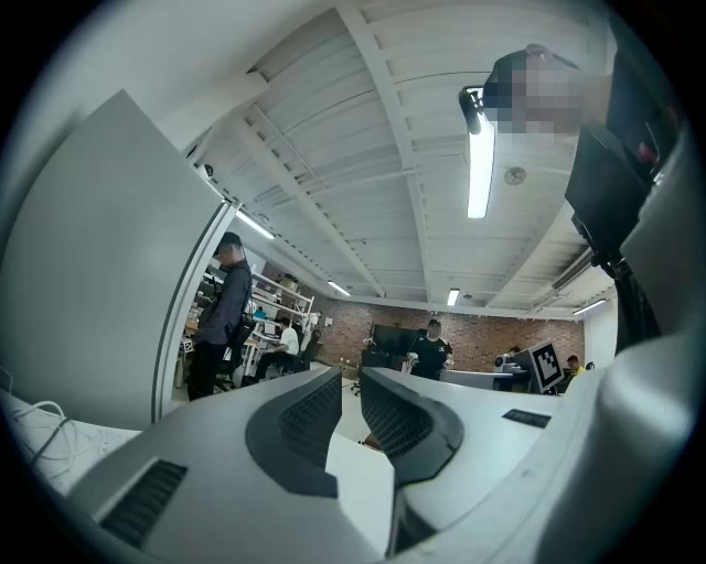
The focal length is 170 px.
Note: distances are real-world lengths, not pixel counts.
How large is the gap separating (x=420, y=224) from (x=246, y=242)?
3.485 m

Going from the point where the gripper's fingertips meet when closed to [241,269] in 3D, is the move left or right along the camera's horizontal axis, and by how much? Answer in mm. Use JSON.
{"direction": "left", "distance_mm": 859}

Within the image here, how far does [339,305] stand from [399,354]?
229.4 cm

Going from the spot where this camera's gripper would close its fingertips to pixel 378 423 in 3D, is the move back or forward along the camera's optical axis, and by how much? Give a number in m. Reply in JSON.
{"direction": "back", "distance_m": 0.030}

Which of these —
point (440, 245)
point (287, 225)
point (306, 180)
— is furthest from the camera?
point (287, 225)

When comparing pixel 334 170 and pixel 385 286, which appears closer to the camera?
pixel 334 170

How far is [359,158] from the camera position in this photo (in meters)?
1.574

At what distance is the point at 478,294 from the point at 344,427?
4.269m

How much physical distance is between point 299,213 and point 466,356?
5248 millimetres

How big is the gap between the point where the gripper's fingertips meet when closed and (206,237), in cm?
59.2

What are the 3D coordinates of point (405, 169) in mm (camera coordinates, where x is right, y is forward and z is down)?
(502, 1358, -1078)

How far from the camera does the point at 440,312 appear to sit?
4.510m

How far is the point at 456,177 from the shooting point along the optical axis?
4.796 ft

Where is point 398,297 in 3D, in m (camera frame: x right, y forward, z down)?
(1.417, 4.960, 0.467)

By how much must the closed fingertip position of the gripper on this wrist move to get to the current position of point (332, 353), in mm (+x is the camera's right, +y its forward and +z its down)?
(-580, 4515, 2003)

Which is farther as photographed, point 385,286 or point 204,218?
point 385,286

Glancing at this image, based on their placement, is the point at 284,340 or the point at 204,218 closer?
the point at 204,218

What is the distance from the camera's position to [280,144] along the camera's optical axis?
1.532 metres

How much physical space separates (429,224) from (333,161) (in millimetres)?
1557

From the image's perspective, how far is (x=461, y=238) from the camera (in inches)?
89.99

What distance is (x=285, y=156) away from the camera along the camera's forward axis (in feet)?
5.560

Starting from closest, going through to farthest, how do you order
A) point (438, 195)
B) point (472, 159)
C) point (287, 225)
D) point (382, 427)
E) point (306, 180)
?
point (382, 427)
point (472, 159)
point (438, 195)
point (306, 180)
point (287, 225)

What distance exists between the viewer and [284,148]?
1574 mm

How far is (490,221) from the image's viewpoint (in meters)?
1.811

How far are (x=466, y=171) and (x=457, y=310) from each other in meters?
3.995

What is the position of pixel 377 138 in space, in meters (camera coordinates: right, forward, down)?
(0.250, 1.319, -1.418)

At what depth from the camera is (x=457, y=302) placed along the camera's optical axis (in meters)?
4.313
